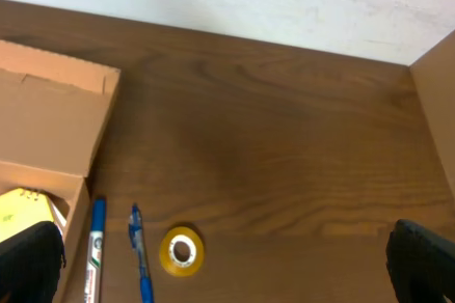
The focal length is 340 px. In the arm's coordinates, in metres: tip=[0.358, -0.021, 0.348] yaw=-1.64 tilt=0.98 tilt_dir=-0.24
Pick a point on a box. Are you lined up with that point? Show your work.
Box: pixel (2, 104)
Spot straight below the gripper: (146, 301)
Gap right in the image ≈ -0.186 m
Gap up in the image ≈ 0.189 m
Image right, in the arm's axes = (cos(yaw), sin(yaw)) = (cos(-1.64), sin(-1.64)) = (-0.069, -0.998)
Image up, in the arm's axes = (-sin(yaw), cos(yaw)) = (0.998, -0.069)
Move = gap right × image right + gap up × image up = -0.186 × (-0.069, -0.998) + 0.189 × (0.998, -0.069) = (0.201, 0.173) m
New position = tip + move = (0.358, -0.021) + (0.201, 0.173) = (0.559, 0.152) m
Distance to move = √(0.201² + 0.173²) = 0.265 m
Lined up (within 0.02 m)? 0.265 ≥ 0.02, so no
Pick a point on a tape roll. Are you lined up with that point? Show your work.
Tape roll: pixel (182, 268)
Spot straight below the gripper: (146, 301)
Gap right in the image ≈ 0.039 m
Gap up in the image ≈ 0.037 m
Image right, in the arm's axes = (cos(yaw), sin(yaw)) = (cos(-1.64), sin(-1.64)) = (-0.069, -0.998)
Image up, in the arm's axes = (-sin(yaw), cos(yaw)) = (0.998, -0.069)
Move = gap right × image right + gap up × image up = 0.039 × (-0.069, -0.998) + 0.037 × (0.998, -0.069) = (0.034, -0.041) m
New position = tip + move = (0.358, -0.021) + (0.034, -0.041) = (0.392, -0.062) m
Distance to move = √(0.034² + (-0.041)²) = 0.053 m
Lined up (within 0.02 m)? 0.053 ≥ 0.02, so no
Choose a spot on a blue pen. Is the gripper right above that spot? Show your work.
Blue pen: pixel (134, 220)
Spot straight below the gripper: (146, 301)
Gap right in the image ≈ -0.025 m
Gap up in the image ≈ 0.091 m
Image right, in the arm's axes = (cos(yaw), sin(yaw)) = (cos(-1.64), sin(-1.64)) = (-0.069, -0.998)
Image up, in the arm's axes = (-sin(yaw), cos(yaw)) = (0.998, -0.069)
Move = gap right × image right + gap up × image up = -0.025 × (-0.069, -0.998) + 0.091 × (0.998, -0.069) = (0.093, 0.019) m
New position = tip + move = (0.358, -0.021) + (0.093, 0.019) = (0.451, -0.002) m
Distance to move = √(0.093² + 0.019²) = 0.095 m
Lined up (within 0.02 m)? 0.095 ≥ 0.02, so no
